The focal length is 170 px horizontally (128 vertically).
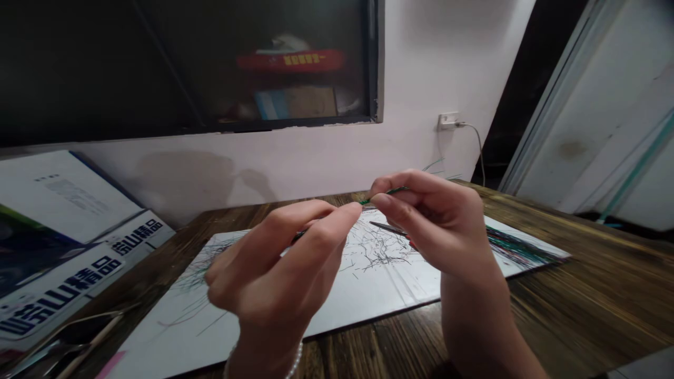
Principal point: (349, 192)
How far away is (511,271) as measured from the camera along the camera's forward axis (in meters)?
0.32

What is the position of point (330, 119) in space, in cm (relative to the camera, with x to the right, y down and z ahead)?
(-7.5, -37.3, 64.3)

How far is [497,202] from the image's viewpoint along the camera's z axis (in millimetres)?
601

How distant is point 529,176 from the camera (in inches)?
53.39

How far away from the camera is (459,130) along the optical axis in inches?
28.43

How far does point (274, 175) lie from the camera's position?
672 mm

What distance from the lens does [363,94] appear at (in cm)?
63.5

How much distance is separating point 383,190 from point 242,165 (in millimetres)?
682

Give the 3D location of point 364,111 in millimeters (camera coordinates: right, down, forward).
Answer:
(60, -425, 660)

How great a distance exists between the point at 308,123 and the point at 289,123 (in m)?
0.07

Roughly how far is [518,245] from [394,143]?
22.83 inches

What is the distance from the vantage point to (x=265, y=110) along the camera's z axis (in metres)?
0.60

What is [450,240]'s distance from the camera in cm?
9.3

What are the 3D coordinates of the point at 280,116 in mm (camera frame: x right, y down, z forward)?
(-253, -369, 610)

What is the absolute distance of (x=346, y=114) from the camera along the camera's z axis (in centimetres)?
64.9

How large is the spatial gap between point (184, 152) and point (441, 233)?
2.769ft
